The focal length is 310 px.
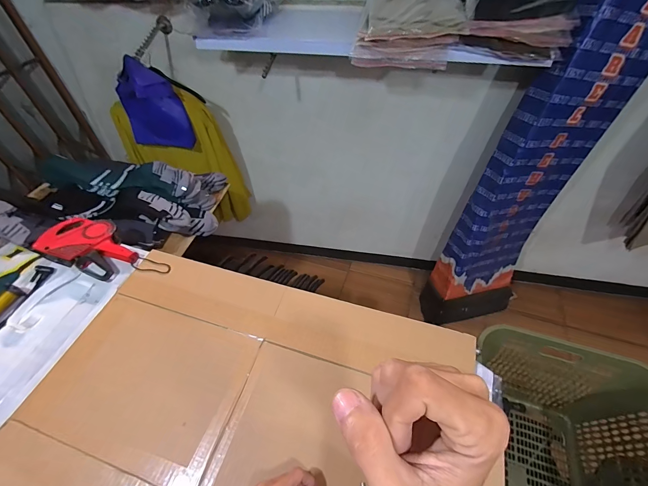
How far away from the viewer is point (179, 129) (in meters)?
1.351

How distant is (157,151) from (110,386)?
3.803 feet

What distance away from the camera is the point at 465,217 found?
135.0cm

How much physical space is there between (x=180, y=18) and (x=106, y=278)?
1.182 m

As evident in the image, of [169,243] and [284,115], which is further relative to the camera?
[284,115]

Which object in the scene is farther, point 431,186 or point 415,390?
point 431,186

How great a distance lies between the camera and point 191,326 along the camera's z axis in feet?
2.041

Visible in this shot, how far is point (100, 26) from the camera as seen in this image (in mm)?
1462

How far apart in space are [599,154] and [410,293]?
1.069 m

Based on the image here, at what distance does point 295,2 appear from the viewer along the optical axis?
1.209m

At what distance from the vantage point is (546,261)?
66.35 inches

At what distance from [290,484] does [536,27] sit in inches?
48.77

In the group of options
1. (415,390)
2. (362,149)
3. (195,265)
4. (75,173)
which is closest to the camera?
(415,390)

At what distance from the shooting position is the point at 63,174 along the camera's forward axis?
42.48 inches

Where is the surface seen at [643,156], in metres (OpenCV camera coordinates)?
(1.339, -0.363, 1.267)

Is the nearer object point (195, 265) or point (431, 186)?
point (195, 265)

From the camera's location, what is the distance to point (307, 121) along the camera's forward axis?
154.6 cm

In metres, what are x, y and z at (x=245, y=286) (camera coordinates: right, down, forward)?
(-0.169, 0.094, 0.664)

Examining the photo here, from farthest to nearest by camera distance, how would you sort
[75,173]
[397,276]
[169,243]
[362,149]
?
[397,276], [362,149], [75,173], [169,243]

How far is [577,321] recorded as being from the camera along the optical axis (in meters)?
1.647

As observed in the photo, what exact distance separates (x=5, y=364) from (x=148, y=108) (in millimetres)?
1030

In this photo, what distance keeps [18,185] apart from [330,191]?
166.8 cm

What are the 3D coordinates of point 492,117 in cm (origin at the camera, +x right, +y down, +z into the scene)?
(71.7, -53.4, 130.3)
